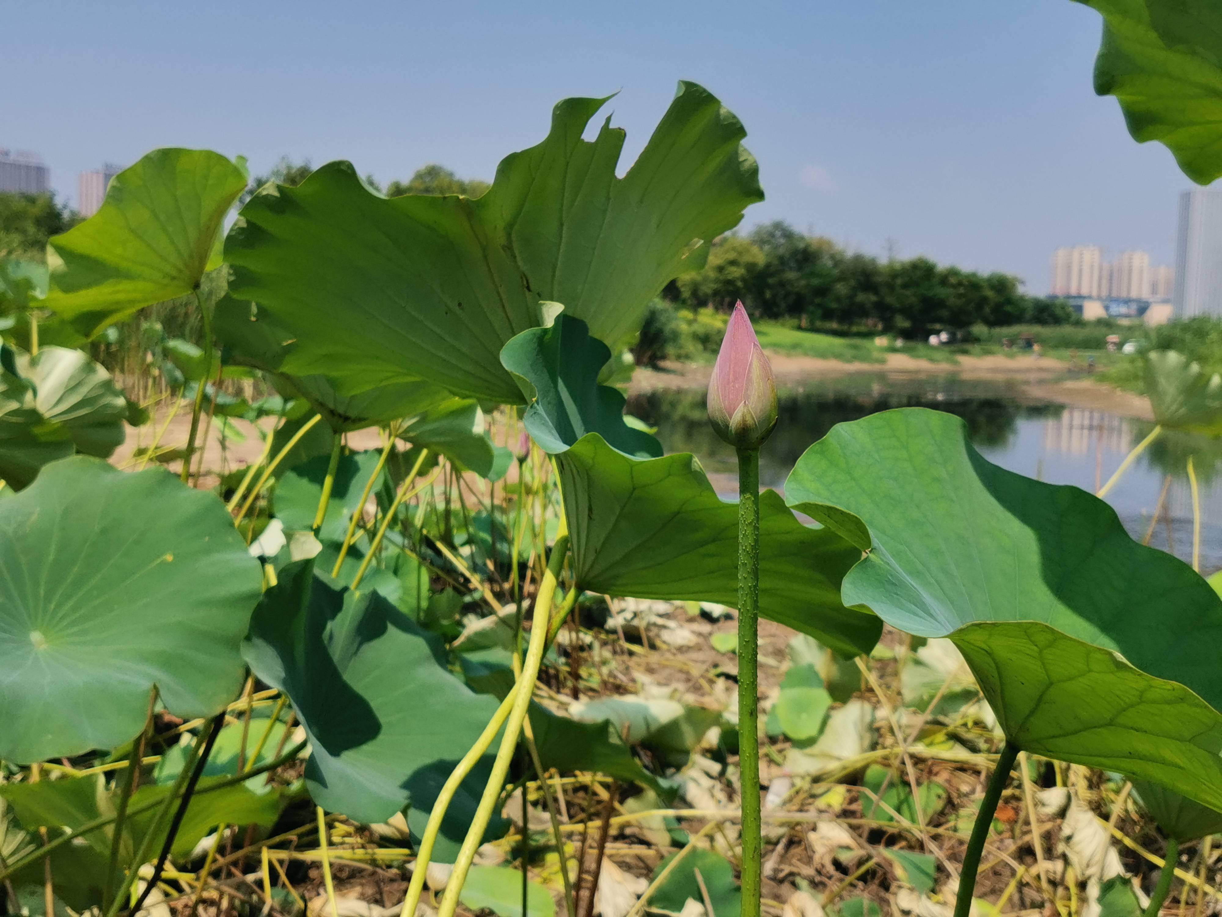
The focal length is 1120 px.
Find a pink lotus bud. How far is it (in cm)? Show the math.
Location: (742, 387)
Edge pixels: (740, 302), (744, 448)
Span in pixels = √((744 - 740)² + (448 - 302)²) = 146 px
True span ≈ 10.2 cm
Distance = focal length · true span / span in pixels = 1120 · 10.2 / 146 = 78.2 cm
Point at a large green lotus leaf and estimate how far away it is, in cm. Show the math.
Location: (489, 251)
Edge pixels: (240, 295), (757, 178)
Span in pixels = √((757 - 240)² + (295 - 178)²) = 530 px
True span ≈ 40.0 cm
Distance = focal length · true span / span in pixels = 1120 · 40.0 / 530 = 84.5 cm
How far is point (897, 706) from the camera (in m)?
1.004
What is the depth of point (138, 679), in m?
0.830
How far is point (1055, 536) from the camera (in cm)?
83.2
